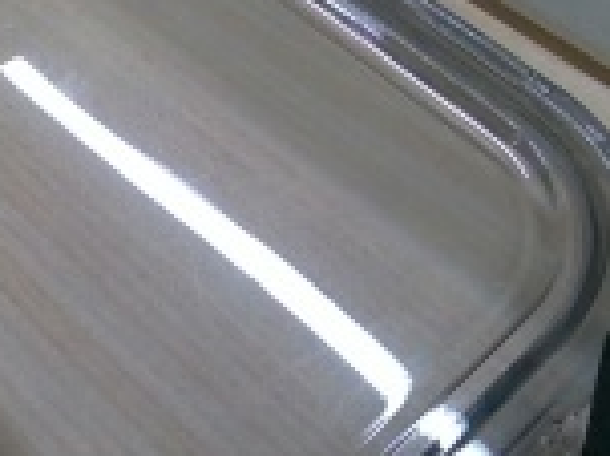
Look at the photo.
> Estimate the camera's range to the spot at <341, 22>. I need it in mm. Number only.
139
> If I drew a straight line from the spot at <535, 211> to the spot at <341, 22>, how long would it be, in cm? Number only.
4.1
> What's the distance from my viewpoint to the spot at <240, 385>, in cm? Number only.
11.0
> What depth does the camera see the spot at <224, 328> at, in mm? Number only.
113
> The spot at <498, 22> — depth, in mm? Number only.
141
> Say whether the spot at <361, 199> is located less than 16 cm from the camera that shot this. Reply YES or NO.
YES
